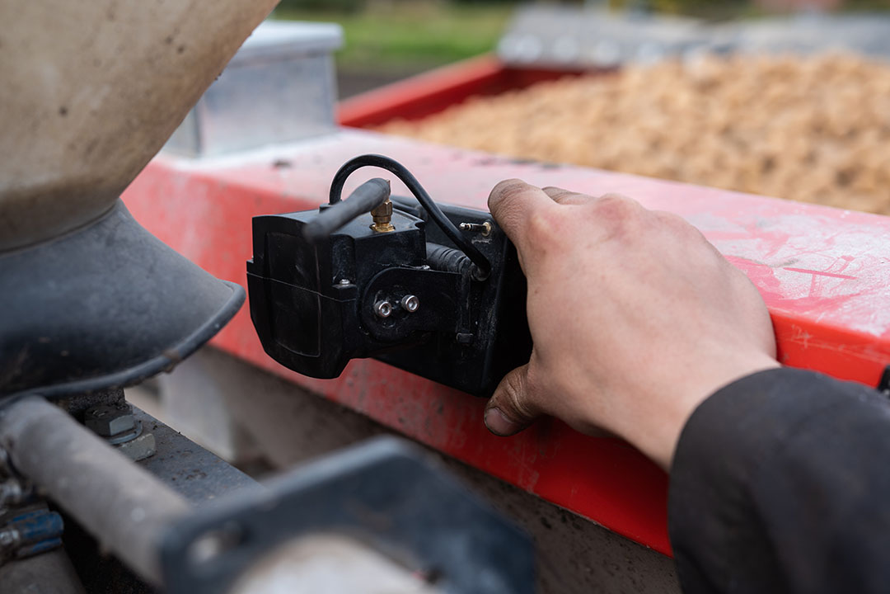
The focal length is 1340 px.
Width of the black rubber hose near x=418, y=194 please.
0.6 cm
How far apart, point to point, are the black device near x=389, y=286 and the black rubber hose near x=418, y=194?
4.4 cm
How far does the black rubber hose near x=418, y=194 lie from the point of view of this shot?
54.8 cm
